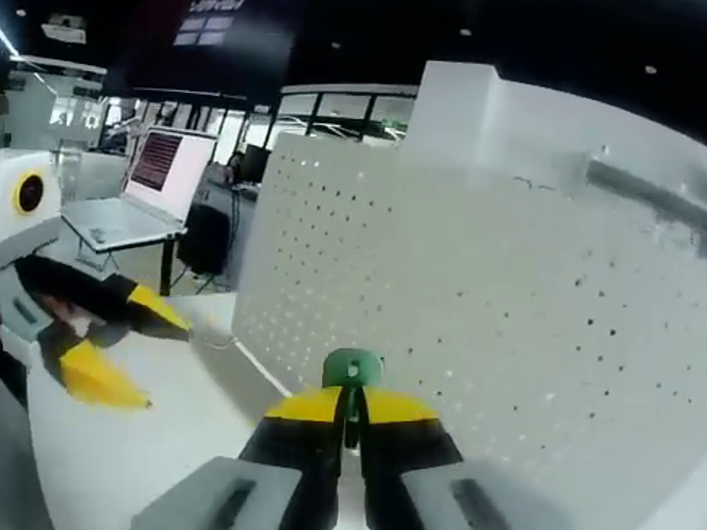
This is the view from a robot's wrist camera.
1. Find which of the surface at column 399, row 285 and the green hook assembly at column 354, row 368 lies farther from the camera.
the surface at column 399, row 285
